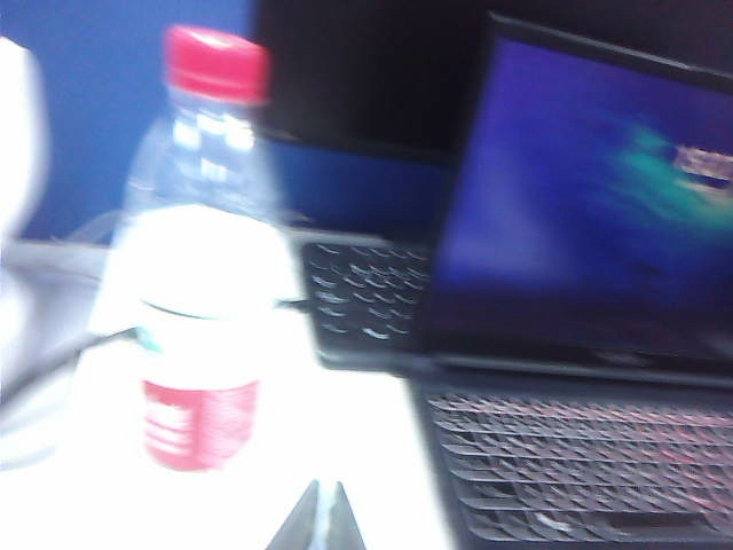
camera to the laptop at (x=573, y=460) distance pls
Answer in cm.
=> 34.1 cm
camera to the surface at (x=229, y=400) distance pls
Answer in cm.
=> 23.6 cm
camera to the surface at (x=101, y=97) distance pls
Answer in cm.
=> 48.0 cm
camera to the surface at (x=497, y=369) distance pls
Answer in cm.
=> 40.2 cm
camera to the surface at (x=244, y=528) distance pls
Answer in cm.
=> 26.8 cm
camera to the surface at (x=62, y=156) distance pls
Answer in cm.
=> 50.3 cm
